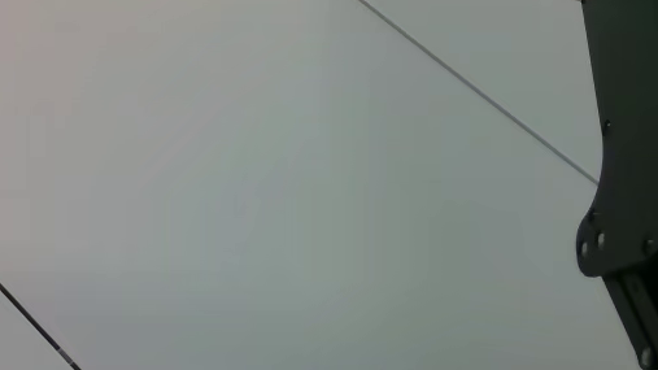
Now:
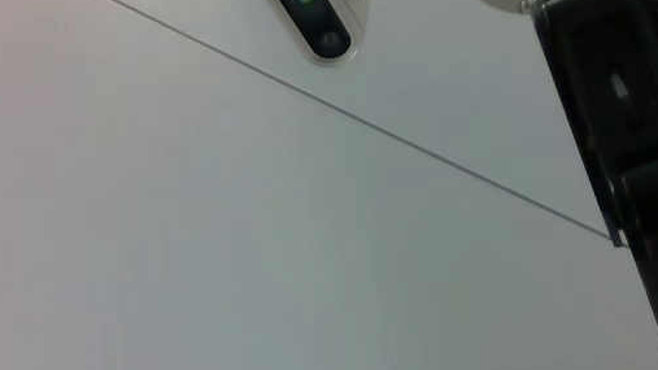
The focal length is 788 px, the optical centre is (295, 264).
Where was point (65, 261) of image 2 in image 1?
[79, 115]
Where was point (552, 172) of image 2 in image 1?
[582, 126]
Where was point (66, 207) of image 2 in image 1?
[90, 60]
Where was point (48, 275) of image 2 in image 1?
[60, 126]
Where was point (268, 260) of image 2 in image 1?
[282, 156]
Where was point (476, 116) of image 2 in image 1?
[521, 54]
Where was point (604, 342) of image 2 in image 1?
[593, 302]
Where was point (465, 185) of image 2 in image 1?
[493, 121]
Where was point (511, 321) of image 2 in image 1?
[508, 264]
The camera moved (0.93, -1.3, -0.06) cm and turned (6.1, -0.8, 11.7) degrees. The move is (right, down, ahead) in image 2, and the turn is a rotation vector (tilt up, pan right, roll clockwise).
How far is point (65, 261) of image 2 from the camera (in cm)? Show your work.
Match in image 1: (79, 115)
Lens distortion: small
Corrected for the turn = (79, 115) rotated by (-6.1, 0.8, -11.7) degrees = (76, 245)
Disparity in y = 245 - 261 = -16 px
Pixels from centre = 245 - 264 = -19 px
Depth = (focal length * move down - pixels from centre * move ahead) / disparity = (788 * (-1.3) - (-19) * (-0.06)) / (-16) = (-1024.4 - 1.14) / (-16) = -1025.54 / (-16) = 64.1 cm
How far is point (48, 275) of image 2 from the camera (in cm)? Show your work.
Match in image 1: (60, 126)
Lens distortion: small
Corrected for the turn = (60, 126) rotated by (-6.1, 0.8, -11.7) degrees = (60, 259)
Disparity in y = 259 - 275 = -16 px
Pixels from centre = 259 - 264 = -5 px
Depth = (focal length * move down - pixels from centre * move ahead) / disparity = (788 * (-1.3) - (-5) * (-0.06)) / (-16) = (-1024.4 - 0.3) / (-16) = -1024.7 / (-16) = 64.0 cm
